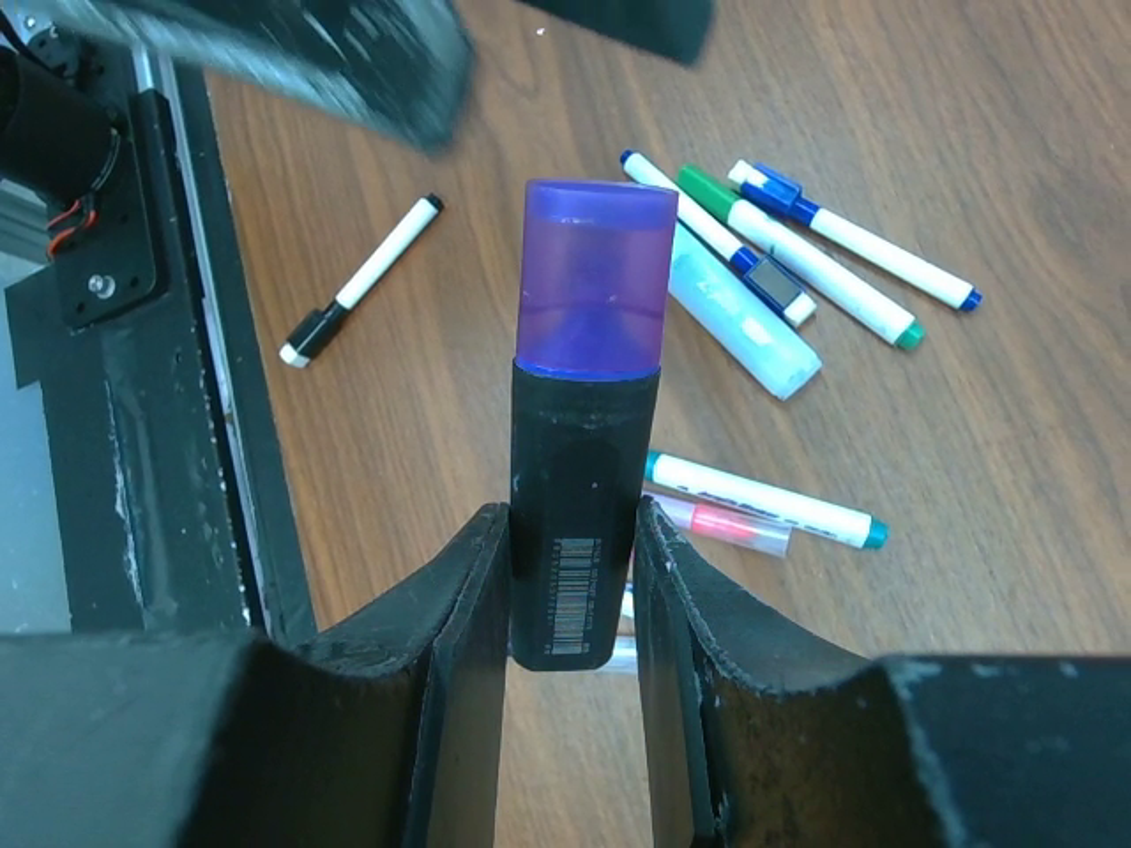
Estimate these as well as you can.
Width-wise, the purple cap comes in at 2.5 cm.
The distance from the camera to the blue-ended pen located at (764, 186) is 28.6 cm.
